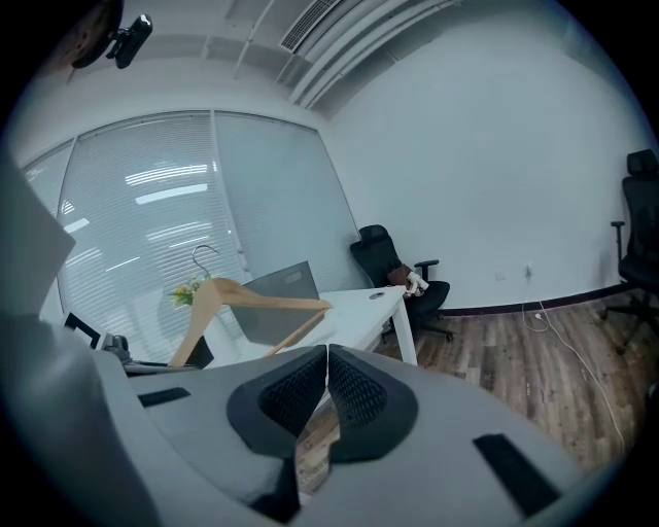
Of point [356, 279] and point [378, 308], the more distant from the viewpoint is point [356, 279].
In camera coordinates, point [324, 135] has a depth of 144.3 cm.
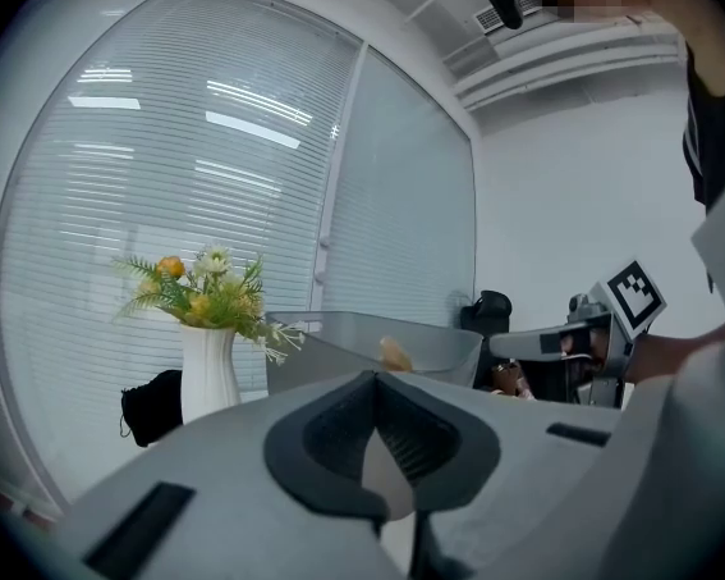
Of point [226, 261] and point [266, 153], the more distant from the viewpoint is point [266, 153].
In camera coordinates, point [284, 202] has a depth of 49.7 cm.
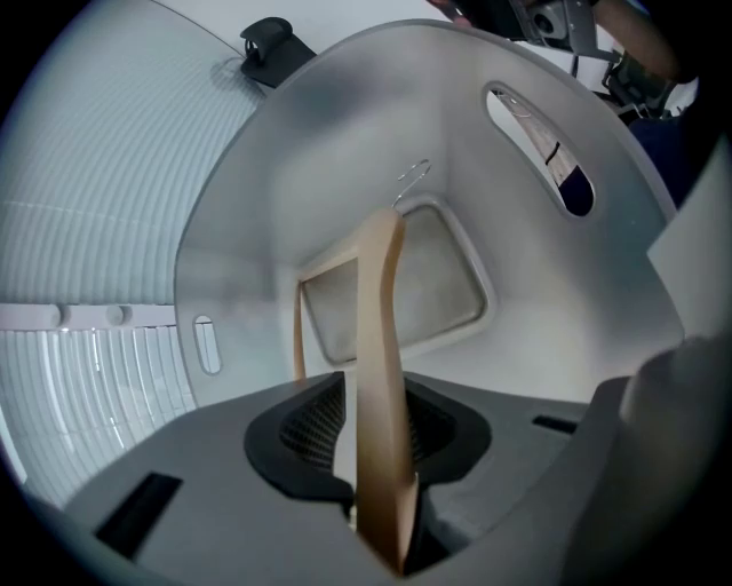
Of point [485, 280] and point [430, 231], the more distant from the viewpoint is point [430, 231].
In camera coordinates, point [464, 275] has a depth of 23.1 cm.
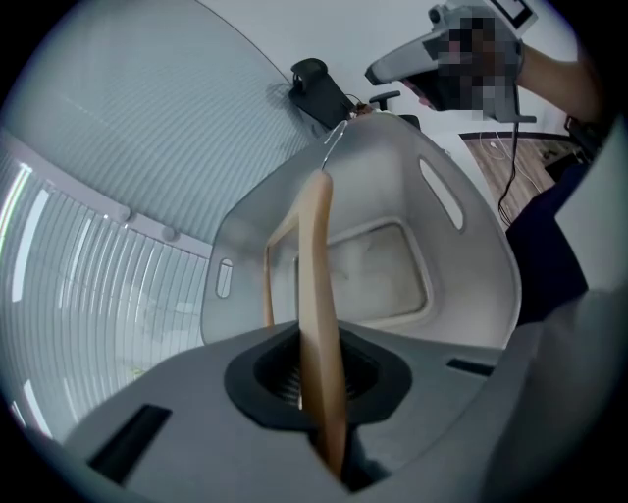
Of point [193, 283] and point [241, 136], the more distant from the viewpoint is point [241, 136].
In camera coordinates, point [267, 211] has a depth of 27.9 cm.
